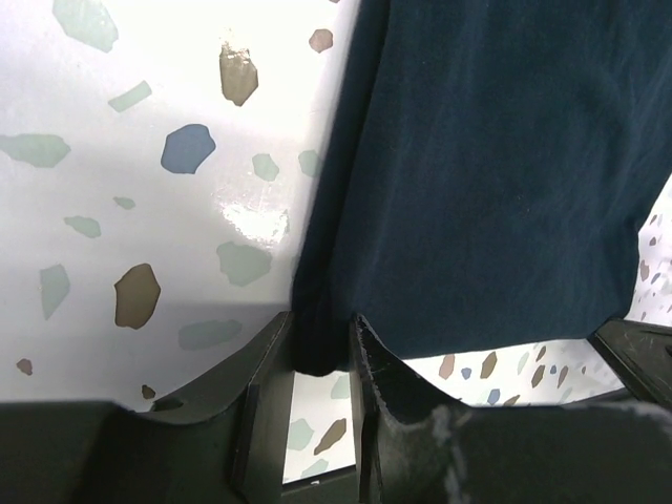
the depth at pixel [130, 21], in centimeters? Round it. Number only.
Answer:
10
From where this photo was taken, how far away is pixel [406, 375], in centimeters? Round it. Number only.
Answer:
9
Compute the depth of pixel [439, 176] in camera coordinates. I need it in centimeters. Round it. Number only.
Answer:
16
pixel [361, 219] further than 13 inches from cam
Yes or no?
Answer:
No
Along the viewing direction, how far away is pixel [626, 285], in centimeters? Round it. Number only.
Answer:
26
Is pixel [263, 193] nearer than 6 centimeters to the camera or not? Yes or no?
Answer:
No
